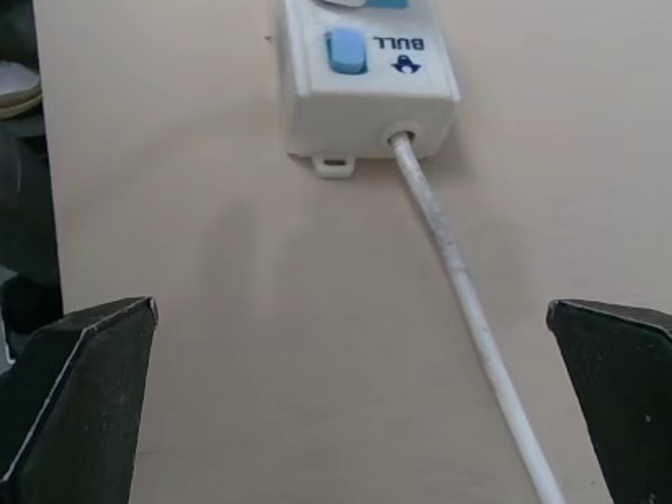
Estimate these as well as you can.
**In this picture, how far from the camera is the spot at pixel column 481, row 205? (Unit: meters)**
Somewhere near 0.258 meters.

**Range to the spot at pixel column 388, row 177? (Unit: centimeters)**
26.1 centimeters from the camera.

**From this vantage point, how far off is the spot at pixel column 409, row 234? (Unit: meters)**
Depth: 0.250 meters.

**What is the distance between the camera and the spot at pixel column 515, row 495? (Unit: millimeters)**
Approximately 204 millimeters.

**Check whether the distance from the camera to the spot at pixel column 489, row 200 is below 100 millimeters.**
Nope

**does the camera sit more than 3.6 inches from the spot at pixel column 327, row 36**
Yep

